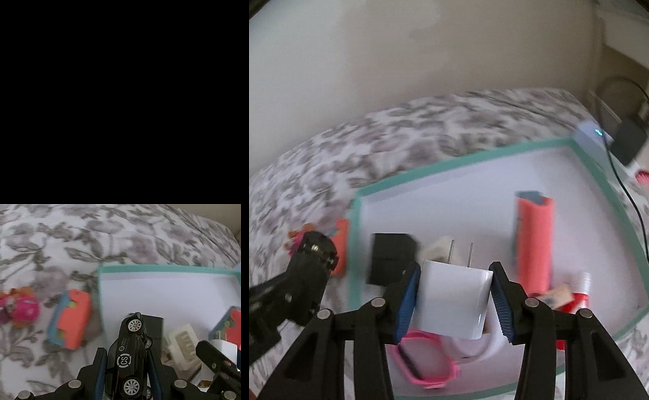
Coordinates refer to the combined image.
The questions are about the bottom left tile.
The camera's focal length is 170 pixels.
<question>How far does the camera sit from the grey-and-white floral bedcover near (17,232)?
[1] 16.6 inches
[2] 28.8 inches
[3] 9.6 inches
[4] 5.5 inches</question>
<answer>3</answer>
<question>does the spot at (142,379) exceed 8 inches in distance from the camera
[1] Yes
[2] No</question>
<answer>2</answer>
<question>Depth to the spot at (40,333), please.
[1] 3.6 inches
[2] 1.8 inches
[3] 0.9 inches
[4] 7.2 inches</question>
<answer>4</answer>
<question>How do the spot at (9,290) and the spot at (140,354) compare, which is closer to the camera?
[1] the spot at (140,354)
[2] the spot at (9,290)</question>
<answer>1</answer>
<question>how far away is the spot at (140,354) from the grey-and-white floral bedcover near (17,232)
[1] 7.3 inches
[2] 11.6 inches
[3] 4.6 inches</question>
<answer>2</answer>
